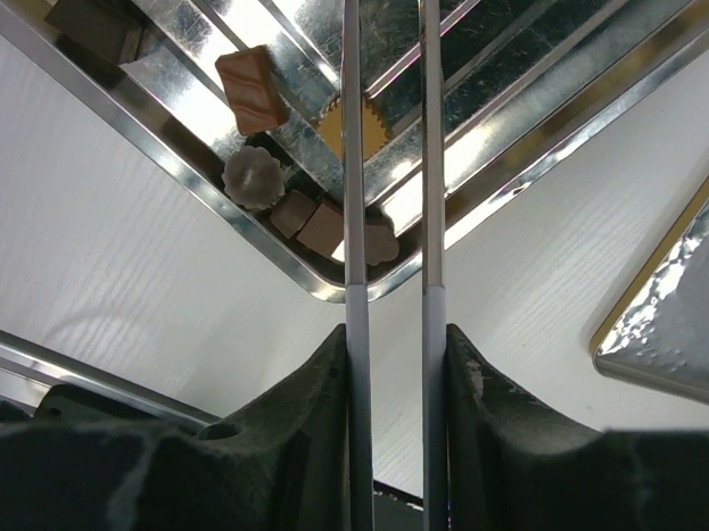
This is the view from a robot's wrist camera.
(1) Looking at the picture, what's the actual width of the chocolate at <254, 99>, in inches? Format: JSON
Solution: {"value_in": 0.8}
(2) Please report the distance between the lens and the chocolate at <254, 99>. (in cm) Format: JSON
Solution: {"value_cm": 21.3}
